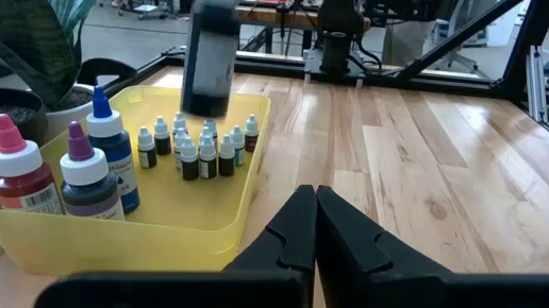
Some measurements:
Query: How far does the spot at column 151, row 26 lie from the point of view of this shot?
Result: 3955 mm
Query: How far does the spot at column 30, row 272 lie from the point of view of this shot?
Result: 266 mm
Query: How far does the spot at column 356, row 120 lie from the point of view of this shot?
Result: 552 mm
